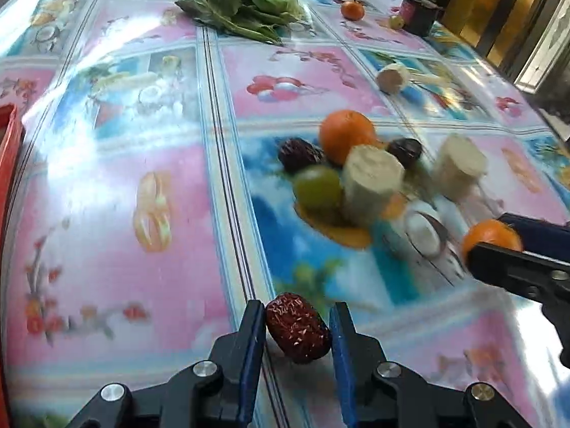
The green fruit @ column 316, row 187 from the wrinkled red date @ column 296, row 326, distance? Round it. Answer: 8 cm
I need the length of the wrinkled red date @ column 296, row 326. Round it. Answer: 3 cm
Out of the wrinkled red date @ column 296, row 326 and the green fruit @ column 316, row 187, which is closer in? Answer: The wrinkled red date
